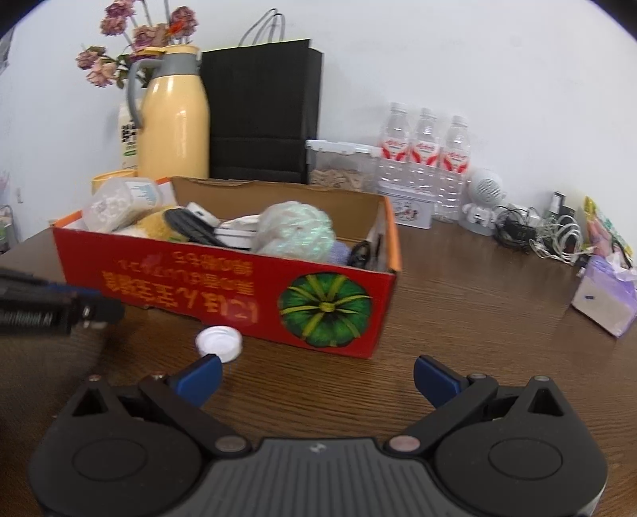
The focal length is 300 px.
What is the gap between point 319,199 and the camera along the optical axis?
0.377 metres

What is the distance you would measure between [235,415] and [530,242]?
614 millimetres

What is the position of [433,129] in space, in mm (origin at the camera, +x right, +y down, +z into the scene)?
(230, -318, 505)

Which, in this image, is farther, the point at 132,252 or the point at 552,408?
the point at 132,252

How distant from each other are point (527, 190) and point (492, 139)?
143 millimetres

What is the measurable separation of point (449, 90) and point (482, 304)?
473 millimetres

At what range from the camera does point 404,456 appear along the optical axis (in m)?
0.053

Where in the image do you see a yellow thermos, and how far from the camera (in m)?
[174, 115], 0.387 m

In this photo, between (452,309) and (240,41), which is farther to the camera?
(240,41)

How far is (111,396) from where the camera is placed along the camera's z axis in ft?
0.213

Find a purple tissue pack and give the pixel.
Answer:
(605,298)

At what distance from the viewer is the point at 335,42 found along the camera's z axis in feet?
1.542

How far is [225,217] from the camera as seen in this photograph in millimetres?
414

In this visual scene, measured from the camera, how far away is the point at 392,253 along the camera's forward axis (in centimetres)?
19.1

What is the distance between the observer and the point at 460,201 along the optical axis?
21.50 inches

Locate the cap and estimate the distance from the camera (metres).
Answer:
(219, 341), 0.193 metres

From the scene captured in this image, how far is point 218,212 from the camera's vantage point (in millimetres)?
412

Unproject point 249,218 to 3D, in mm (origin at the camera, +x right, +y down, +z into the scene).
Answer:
(-68, -66, 278)

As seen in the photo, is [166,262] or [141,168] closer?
[166,262]

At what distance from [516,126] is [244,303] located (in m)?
0.654
